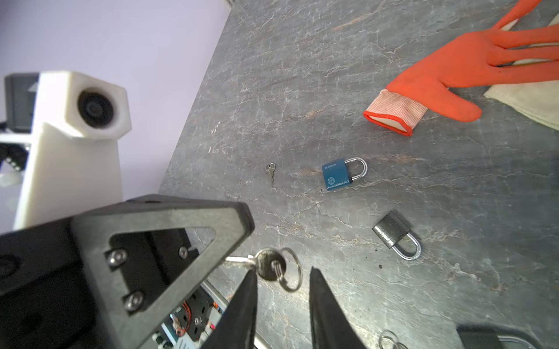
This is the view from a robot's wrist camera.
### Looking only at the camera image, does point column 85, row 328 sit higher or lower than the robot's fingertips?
lower

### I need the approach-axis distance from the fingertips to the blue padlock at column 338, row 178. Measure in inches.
7.2 in

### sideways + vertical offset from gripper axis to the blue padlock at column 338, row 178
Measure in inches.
right: 3.3 in, then down: 2.0 in

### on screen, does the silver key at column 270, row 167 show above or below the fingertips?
above

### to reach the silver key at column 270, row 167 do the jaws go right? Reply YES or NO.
NO

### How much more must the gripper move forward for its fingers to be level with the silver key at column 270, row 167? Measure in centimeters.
26.9 cm

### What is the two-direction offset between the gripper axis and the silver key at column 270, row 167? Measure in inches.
left: 0.7 in, then down: 3.1 in

